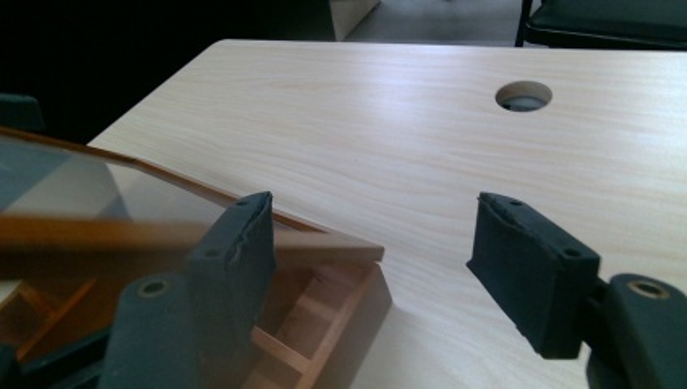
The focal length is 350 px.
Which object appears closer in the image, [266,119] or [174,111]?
[266,119]

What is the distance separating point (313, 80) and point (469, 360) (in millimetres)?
376

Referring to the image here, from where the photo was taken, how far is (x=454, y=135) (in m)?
0.328

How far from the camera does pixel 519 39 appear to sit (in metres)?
0.901

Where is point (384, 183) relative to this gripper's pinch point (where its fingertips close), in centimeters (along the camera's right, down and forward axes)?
(2.8, -1.6, 20.2)

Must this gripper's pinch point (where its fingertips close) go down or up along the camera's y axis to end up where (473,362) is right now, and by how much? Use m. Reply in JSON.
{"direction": "down", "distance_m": 0.092}

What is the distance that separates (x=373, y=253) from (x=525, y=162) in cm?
16.4

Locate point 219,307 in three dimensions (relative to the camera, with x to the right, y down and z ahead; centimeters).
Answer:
(-2.4, 2.2, 6.9)

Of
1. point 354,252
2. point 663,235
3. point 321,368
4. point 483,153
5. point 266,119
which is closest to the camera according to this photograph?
point 321,368

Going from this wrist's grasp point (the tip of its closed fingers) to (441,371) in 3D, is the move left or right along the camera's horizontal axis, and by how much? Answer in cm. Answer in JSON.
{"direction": "right", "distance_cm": 4.9}

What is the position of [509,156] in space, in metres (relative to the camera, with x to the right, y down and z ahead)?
(0.140, -0.032, 0.295)

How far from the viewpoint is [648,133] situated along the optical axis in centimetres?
27.3

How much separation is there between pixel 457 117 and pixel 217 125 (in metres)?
0.298

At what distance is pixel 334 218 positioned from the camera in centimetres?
30.4

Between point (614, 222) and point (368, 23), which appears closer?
point (614, 222)

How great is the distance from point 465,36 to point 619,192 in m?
1.480

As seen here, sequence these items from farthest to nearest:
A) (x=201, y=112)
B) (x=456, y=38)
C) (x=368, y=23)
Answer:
(x=368, y=23) > (x=456, y=38) > (x=201, y=112)

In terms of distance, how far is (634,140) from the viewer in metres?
0.273

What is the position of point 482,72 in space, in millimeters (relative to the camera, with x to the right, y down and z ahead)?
(150, -131, 378)

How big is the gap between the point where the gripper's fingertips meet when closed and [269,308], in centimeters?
15.0

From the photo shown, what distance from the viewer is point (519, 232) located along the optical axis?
0.255ft

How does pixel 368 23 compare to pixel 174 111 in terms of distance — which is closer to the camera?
pixel 174 111

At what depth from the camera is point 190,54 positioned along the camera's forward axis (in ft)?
3.455

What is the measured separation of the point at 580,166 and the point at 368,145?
180 millimetres

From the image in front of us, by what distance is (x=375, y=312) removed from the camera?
8.59 inches

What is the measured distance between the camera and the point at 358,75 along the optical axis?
17.41 inches

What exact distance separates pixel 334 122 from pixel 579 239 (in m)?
0.255
